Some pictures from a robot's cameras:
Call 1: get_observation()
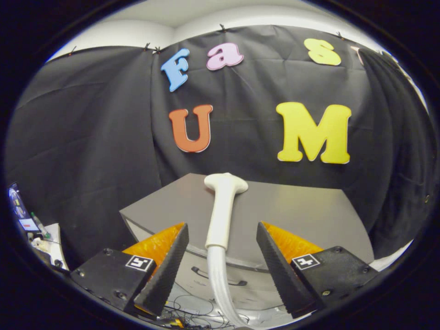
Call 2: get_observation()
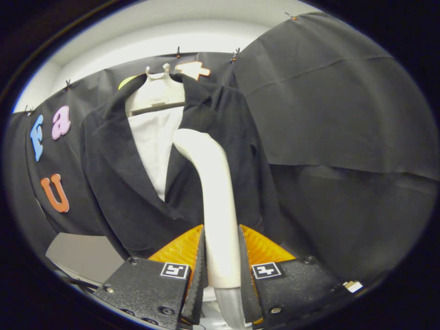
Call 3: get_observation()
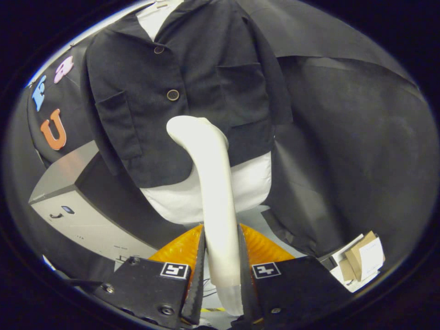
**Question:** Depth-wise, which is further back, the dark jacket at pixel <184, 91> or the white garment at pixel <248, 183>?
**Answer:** The white garment

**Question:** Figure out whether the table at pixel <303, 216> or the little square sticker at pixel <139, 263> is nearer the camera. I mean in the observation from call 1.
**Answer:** The little square sticker

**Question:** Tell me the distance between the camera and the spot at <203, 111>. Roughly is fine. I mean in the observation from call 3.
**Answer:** ~26 centimeters

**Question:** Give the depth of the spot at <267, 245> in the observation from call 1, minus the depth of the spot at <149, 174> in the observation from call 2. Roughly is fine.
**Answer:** -14 centimeters

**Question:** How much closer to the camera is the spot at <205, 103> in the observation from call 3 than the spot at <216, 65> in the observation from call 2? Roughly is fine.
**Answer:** 52 centimeters

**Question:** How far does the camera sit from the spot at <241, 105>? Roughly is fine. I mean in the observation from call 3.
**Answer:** ~27 centimeters

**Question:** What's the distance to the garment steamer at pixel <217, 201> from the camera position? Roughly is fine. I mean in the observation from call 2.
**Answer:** ~12 centimeters

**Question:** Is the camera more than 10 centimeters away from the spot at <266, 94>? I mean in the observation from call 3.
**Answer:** Yes

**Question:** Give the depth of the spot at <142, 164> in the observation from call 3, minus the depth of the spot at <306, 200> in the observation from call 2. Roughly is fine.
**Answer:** -23 centimeters

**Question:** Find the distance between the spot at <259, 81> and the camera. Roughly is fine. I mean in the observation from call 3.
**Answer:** ~24 centimeters

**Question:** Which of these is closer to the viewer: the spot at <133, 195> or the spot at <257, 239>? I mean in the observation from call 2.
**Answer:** The spot at <257, 239>

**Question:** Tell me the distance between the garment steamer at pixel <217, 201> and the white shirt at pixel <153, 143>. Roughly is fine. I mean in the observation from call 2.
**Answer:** ~20 centimeters

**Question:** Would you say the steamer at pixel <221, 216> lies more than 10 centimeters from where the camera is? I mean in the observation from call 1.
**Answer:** Yes

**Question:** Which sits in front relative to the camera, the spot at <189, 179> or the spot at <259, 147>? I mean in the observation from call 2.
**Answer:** The spot at <189, 179>

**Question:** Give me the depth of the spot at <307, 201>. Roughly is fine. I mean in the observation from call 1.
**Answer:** ~30 centimeters

